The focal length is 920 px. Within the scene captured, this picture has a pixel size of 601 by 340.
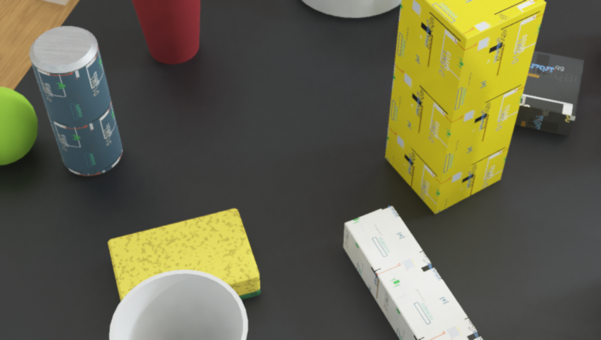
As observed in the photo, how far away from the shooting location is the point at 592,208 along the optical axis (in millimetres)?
786

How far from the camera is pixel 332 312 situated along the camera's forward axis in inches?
28.46

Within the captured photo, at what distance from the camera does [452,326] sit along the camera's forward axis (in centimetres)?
67.5

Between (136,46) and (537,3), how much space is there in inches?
16.66

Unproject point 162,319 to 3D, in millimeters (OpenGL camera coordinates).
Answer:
(-100, -108, -668)

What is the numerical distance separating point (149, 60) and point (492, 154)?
348 mm

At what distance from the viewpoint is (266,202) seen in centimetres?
79.1

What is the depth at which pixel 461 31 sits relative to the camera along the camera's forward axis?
63.1cm

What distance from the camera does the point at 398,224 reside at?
2.403ft

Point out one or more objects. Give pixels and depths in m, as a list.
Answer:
- sponge (188, 250): 0.725 m
- can (77, 99): 0.733 m
- box (458, 92): 0.668 m

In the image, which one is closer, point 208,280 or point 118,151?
point 208,280

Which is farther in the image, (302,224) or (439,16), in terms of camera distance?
(302,224)

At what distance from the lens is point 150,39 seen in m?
0.88

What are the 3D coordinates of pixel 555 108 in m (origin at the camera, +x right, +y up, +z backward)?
(0.226, 0.054, -0.821)

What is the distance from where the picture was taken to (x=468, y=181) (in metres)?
0.78

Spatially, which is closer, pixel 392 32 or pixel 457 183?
pixel 457 183

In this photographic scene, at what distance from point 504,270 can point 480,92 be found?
0.15 meters

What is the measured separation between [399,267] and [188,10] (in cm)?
31.8
